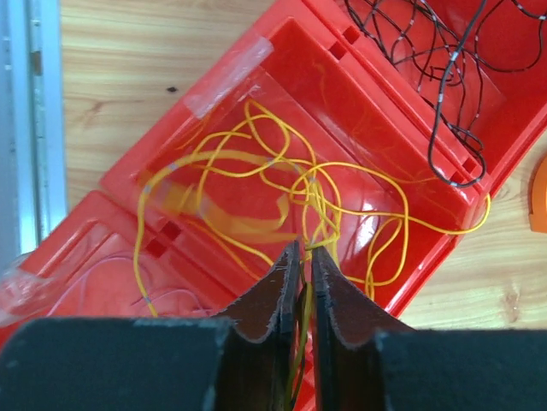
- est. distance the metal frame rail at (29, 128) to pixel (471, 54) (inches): 12.3
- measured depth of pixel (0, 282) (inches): 6.1
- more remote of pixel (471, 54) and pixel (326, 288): pixel (471, 54)
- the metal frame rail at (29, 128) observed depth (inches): 10.2
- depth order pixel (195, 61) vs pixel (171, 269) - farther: pixel (195, 61)
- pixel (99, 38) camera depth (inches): 8.9
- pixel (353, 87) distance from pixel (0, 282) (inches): 6.8
